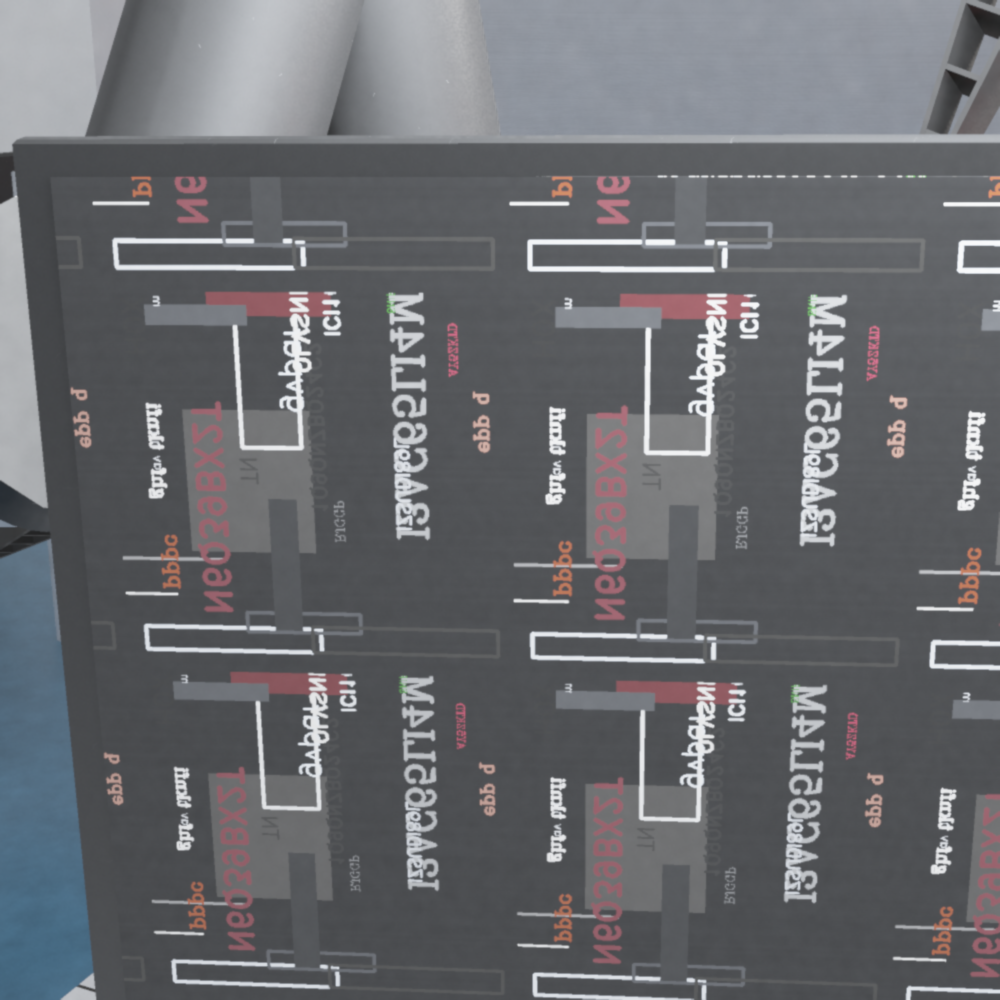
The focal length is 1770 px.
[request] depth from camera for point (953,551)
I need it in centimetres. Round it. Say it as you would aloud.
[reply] Forty-five centimetres.
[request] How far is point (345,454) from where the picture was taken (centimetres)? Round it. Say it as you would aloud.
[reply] Forty-five centimetres.
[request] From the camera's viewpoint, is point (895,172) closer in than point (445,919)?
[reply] Yes.
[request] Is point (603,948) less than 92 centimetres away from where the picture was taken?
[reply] Yes.
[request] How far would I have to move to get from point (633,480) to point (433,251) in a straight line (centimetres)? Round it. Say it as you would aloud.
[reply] Eight centimetres.
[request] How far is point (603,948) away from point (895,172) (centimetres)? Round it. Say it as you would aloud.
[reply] Twenty-two centimetres.
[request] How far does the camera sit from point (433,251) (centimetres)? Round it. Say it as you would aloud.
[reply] Forty-three centimetres.
